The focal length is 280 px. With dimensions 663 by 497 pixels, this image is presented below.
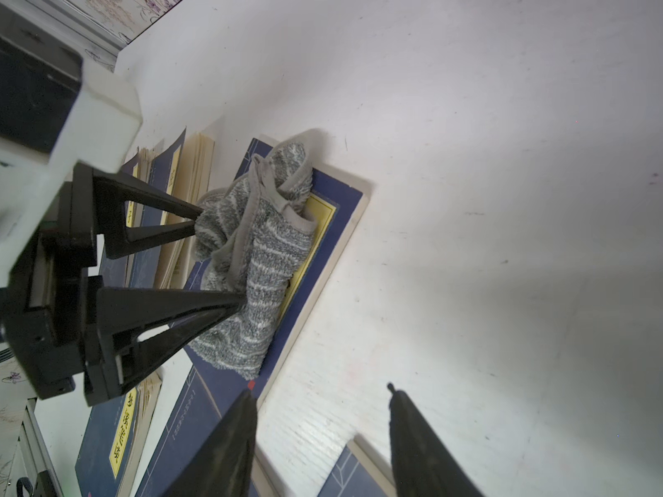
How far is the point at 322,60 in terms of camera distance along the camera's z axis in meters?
0.222

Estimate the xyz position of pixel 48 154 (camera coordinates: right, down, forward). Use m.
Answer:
(-0.111, -0.034, 0.101)

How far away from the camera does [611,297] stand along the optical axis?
0.115m

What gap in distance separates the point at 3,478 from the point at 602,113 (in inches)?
39.82

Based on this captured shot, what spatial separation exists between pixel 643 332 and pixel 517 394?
48 millimetres

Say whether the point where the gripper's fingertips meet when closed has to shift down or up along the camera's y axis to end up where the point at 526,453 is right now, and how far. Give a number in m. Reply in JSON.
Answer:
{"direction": "down", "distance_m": 0.029}

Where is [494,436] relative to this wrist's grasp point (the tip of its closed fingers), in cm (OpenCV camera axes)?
(7.7, 2.7, 3.3)

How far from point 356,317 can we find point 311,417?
0.068 m

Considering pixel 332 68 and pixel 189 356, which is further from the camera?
pixel 189 356

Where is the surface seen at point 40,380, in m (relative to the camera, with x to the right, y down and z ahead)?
(-0.146, 0.062, 0.129)

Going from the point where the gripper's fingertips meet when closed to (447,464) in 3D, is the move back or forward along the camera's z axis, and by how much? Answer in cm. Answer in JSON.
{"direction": "back", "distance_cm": 3.0}

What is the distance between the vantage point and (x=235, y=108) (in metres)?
0.282

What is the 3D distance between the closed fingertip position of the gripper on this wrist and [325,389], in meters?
0.087

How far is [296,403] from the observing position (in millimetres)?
185

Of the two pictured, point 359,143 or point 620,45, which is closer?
point 620,45

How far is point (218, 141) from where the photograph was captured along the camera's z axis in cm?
29.2

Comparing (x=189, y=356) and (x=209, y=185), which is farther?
(x=209, y=185)

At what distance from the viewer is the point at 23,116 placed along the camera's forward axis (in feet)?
0.302

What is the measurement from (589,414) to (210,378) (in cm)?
23.8

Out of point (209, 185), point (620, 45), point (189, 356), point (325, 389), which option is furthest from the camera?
point (209, 185)

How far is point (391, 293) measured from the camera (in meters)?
0.162

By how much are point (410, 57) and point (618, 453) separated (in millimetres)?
202

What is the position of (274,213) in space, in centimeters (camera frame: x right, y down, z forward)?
(-3.9, -2.2, 18.4)

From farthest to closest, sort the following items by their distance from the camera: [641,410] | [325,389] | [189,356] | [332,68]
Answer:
[189,356] > [332,68] > [325,389] > [641,410]

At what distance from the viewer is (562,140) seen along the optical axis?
0.131 m

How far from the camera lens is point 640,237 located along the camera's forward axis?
4.45 inches

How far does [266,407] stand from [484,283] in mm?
162
